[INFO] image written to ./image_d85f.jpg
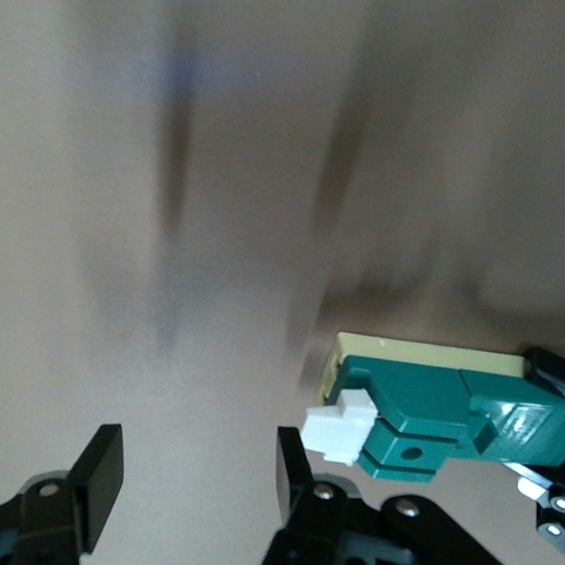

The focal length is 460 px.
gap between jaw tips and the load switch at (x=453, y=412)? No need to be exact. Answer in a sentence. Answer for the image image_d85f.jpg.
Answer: Measured from the fingertips, the load switch at (x=453, y=412) is 10 cm away.
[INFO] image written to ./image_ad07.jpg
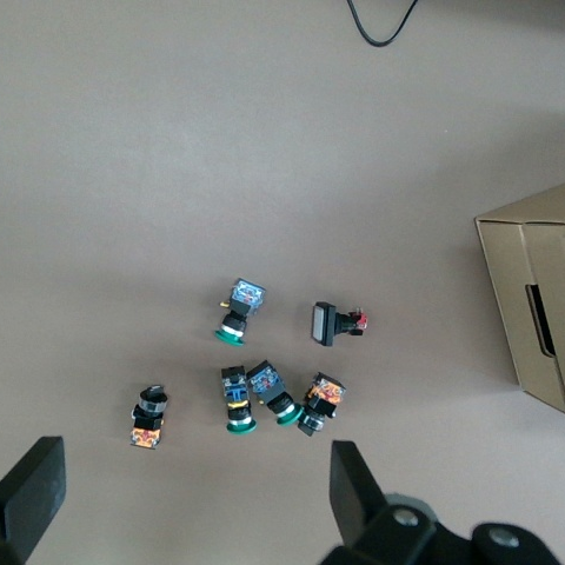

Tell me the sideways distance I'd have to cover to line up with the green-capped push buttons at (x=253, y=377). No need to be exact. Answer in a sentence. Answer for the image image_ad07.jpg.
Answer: The side offset from the fingertips to the green-capped push buttons at (x=253, y=377) works out to 4 cm to the right.
